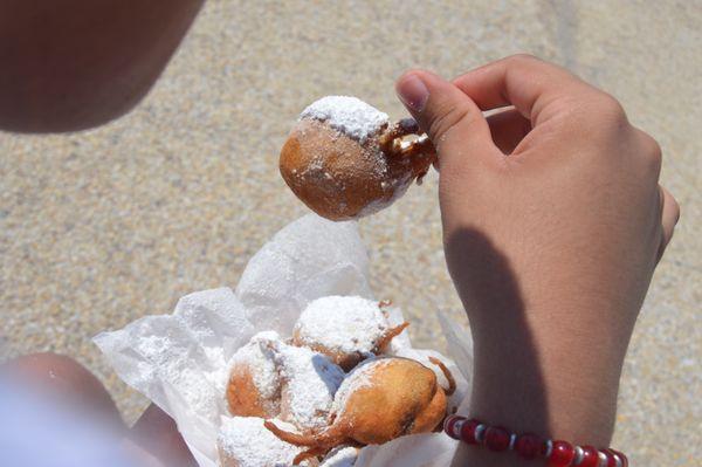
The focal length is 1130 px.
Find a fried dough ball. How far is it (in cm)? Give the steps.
Location: (351, 158)
Endpoints: (280, 158), (435, 157)
Apparent span = √((435 − 280)² + (158 − 157)²) = 155 px
Physical span ≈ 5.6 cm
Distance from the camera = focal length × physical span ÷ apparent span = 1130 × 5.6 ÷ 155 = 40.8 cm
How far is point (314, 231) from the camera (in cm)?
49.0
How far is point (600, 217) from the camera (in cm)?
36.1
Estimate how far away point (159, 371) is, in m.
0.457
